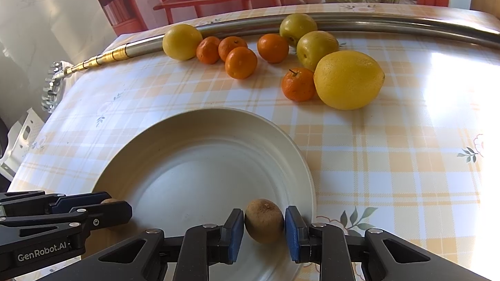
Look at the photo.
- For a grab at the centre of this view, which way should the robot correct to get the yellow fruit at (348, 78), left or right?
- Right.
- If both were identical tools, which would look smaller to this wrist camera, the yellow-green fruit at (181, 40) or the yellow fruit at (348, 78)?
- The yellow-green fruit.
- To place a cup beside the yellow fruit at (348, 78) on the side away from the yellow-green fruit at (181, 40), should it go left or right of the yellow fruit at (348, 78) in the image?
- Right.
